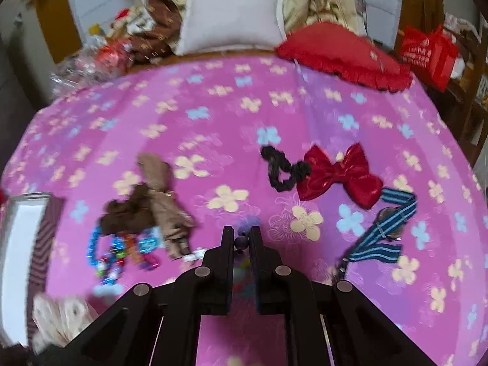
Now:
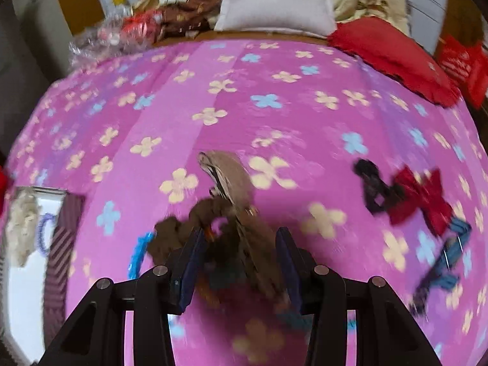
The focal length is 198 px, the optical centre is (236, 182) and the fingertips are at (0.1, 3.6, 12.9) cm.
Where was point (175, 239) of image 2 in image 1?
[114, 214]
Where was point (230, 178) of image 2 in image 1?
[152, 171]
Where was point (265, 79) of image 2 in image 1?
[202, 95]
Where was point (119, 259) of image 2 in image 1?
[84, 240]
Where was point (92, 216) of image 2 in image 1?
[68, 212]
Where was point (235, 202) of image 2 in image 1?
[153, 187]
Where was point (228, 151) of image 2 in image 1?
[155, 153]
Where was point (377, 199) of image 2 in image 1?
[279, 178]
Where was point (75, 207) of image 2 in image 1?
[57, 206]
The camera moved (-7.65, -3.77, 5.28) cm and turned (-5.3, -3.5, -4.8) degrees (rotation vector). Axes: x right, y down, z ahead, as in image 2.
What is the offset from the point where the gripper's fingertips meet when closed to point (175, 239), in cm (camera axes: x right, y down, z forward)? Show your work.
In image 1: (114, 214)
Lens distortion: significant, but it mostly cancels in the depth
With the camera's turn undone = (114, 214) rotated by (5.3, 3.5, 4.8) degrees = (130, 185)
Parallax in y = 185 - 239 = -54 px
Pixels from centre = 185 - 182 = 3 px
Depth = (focal length * move down - pixels from centre * move ahead) / parallax = (198 * (-3.77) - 3 * 5.28) / (-54) = (-746.46 - 15.84) / (-54) = -762.3 / (-54) = 14.1 cm
Right of the camera ≈ -4.6 cm
Down from the camera ≈ 4.3 cm
From the fingertips = (right, down, depth) - fingertips = (-4.6, 4.3, 14.1) - (0.1, 3.6, 12.9) = (-4.7, 0.7, 1.2) cm
Is that point where the fingertips would close? maybe
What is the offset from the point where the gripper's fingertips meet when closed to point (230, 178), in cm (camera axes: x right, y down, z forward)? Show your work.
In image 1: (152, 171)
Lens distortion: too large to triangulate
Depth by eye ≈ 16.5 cm
Right of the camera = (x - centre x) * depth / focal length = (230 - 236) * 16.5 / 198 = -0.5 cm
Down from the camera = (y - centre y) * depth / focal length = (178 - 182) * 16.5 / 198 = -0.3 cm
From the fingertips = (right, down, depth) - fingertips = (-0.5, -0.3, 16.5) - (0.1, 3.6, 12.9) = (-0.6, -3.9, 3.6) cm
Is that point where the fingertips would close? no
